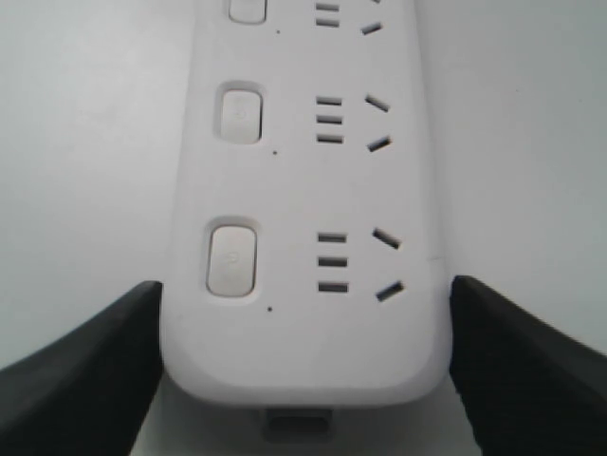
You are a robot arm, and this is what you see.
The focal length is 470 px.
(1) In terms of distance from the camera, does the spot at pixel x=524, y=253 exceed the spot at pixel x=325, y=416? (yes/no)
Solution: Yes
(2) How far is the spot at pixel x=338, y=18 from me, looking through this camera in inches?
Solution: About 5.6 inches
(3) Camera-to-power strip @ x=303, y=190 range in inches?
Solution: About 4.7 inches
(4) Which one is more distant from the lens: the spot at pixel x=222, y=277 or the spot at pixel x=28, y=150?
Solution: The spot at pixel x=28, y=150
